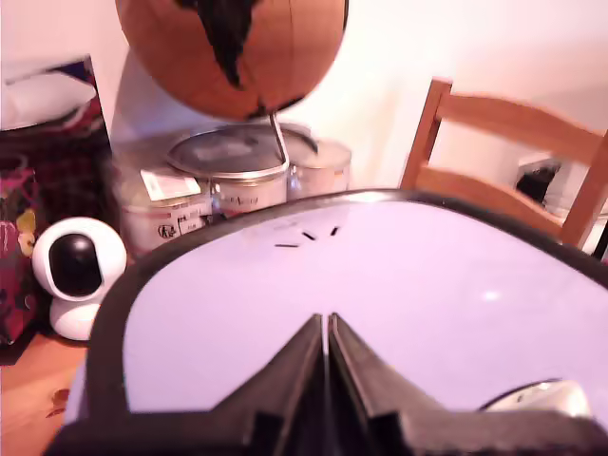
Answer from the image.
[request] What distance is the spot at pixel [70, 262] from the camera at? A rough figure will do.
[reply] approx. 15 inches
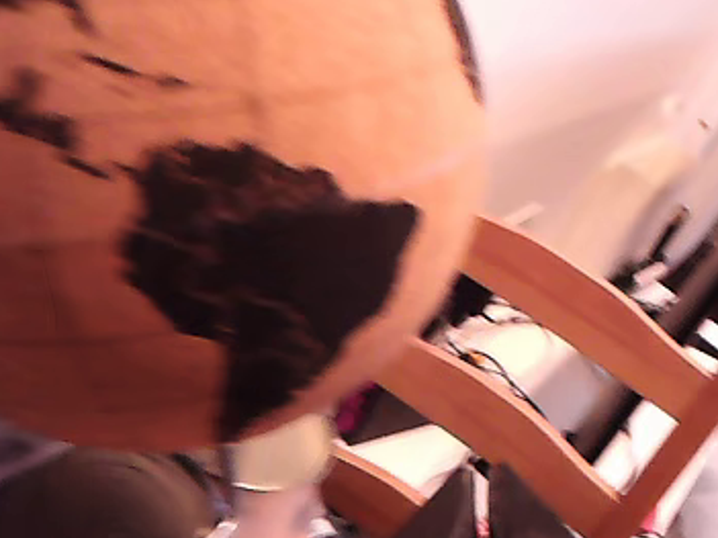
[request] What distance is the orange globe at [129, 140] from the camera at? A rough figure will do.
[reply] approx. 10 inches
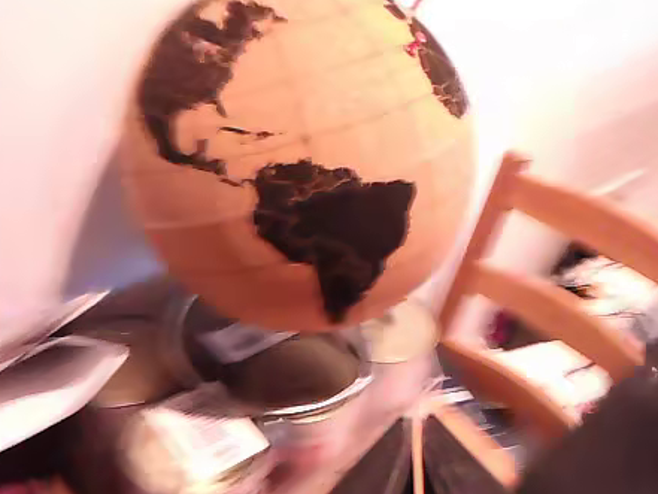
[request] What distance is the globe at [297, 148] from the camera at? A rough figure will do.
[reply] approx. 15 inches
